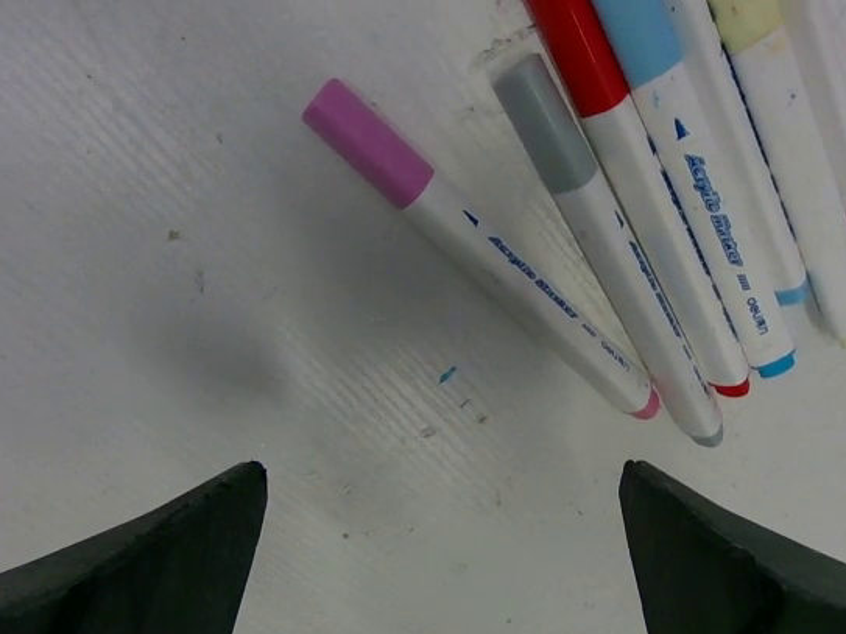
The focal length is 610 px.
max dimension of the purple cap near x=337, y=116 (metres): 0.03
